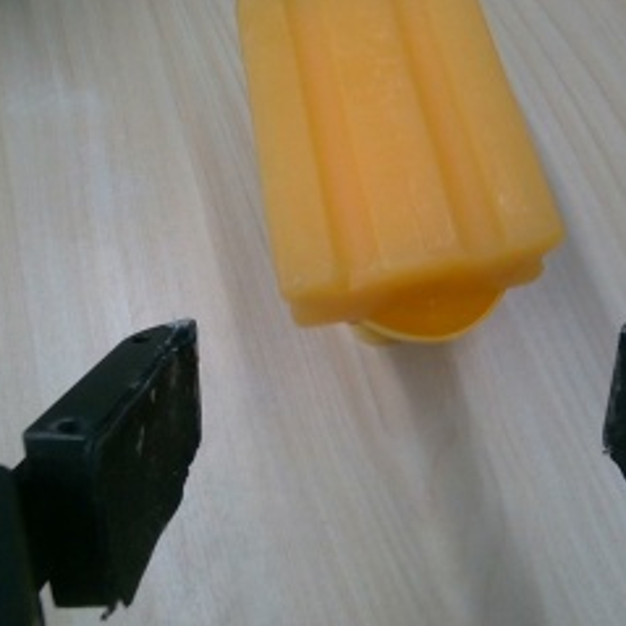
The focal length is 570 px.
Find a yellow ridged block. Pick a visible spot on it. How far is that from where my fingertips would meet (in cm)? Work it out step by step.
Where the fingertips would meet: pixel (392, 344), depth ≈ 11.2 cm
Yellow ridged block: pixel (415, 221), depth ≈ 14.1 cm
Forward = object depth - fingertip depth = 14.1 - 11.2 = 2.9 cm
Right of the fingertips ≈ 0.8 cm
Down from the fingertips ≈ -2.9 cm
Total distance = √(forward² + right² + down²) = √(2.9² + 0.8² + (-2.9)²) = 4.2 cm
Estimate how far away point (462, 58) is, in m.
0.157
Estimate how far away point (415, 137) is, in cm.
15.0
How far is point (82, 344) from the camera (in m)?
0.230
